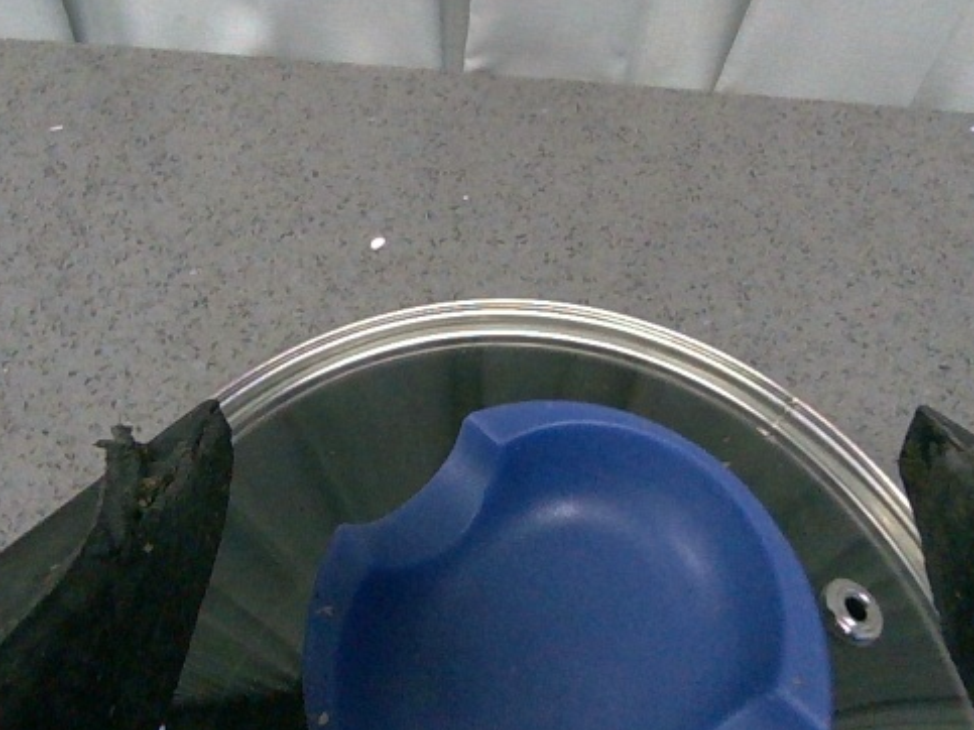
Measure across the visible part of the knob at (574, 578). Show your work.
Physical size ≈ 5.7 cm
Edges: (315, 578), (805, 578)
Size in the image = 805 - 315 = 490 px
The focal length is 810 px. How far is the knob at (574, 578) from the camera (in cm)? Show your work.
Distance = focal length · physical size / size in the image = 810 · 5.7 / 490 = 9.4 cm
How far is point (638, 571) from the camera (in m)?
0.10
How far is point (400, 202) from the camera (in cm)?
33.1
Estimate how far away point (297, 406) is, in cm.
15.8
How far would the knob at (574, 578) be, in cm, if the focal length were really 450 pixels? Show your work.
Distance = focal length · physical size / size in the image = 450 · 5.7 / 490 = 5.2 cm
